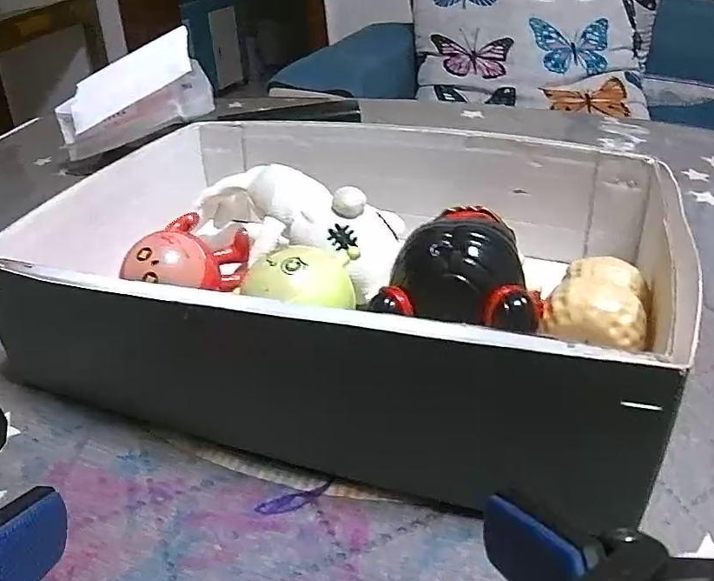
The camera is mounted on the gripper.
Operator: What is the depth value of the green toy at (x=300, y=277)? Spell it out.
Robot: Twenty-five centimetres.
Operator: Please tell me the depth of the point at (x=534, y=32) as seen from the camera. Spell it out.
Robot: One hundred fifty-four centimetres.
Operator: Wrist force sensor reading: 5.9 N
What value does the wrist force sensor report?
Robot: 5.9 N
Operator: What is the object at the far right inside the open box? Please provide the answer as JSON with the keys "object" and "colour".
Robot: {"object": "bumpy, rounded toy resembling a peanut", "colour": "tan"}
Operator: Tell me which of the white plush at (x=293, y=199) and the tan toy at (x=601, y=301) sits nearer to the lens.
Robot: The tan toy.
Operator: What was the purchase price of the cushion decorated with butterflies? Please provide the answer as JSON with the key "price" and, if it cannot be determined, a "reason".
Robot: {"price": null, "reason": "The price cannot be determined from the photo."}
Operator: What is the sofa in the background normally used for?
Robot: Sitting and relaxing.
